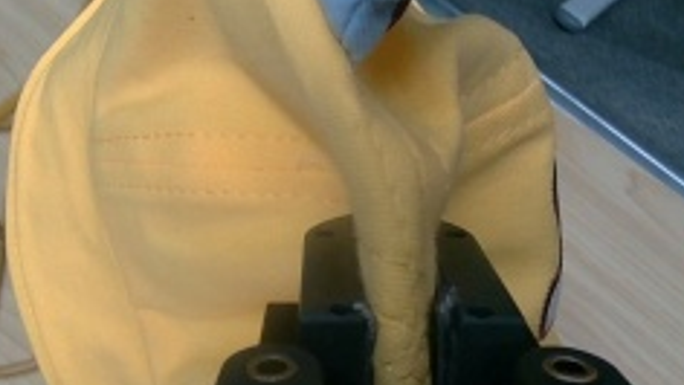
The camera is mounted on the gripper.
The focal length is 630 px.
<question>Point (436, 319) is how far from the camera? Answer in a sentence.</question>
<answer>The distance from the camera to point (436, 319) is 8.3 cm.</answer>
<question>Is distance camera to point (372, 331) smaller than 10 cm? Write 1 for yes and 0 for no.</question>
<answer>1</answer>
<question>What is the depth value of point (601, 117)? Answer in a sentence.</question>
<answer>From the viewpoint of this photo, point (601, 117) is 127.3 cm away.</answer>
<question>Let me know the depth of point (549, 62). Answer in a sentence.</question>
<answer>The depth of point (549, 62) is 133.4 cm.</answer>
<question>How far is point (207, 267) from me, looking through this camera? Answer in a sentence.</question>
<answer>From where the picture was taken, point (207, 267) is about 14.0 cm away.</answer>
